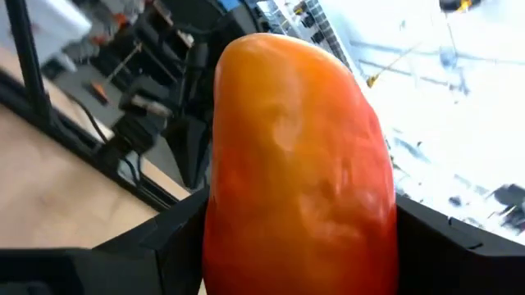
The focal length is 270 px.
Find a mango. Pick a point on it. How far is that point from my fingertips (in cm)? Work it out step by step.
Where the fingertips would meet: at (289, 193), depth ≈ 10.9 cm
Mango: at (299, 164), depth ≈ 7.0 cm
Ahead = object depth - fingertip depth = 7.0 - 10.9 = -3.9 cm
Right of the fingertips ≈ -0.1 cm
Down from the fingertips ≈ -1.4 cm
Distance = √(ahead² + right² + down²) = √((-3.9)² + (-0.1)² + (-1.4)²) = 4.1 cm
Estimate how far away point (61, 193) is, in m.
0.445
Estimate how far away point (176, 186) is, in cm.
79.6
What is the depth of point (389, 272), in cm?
7.3
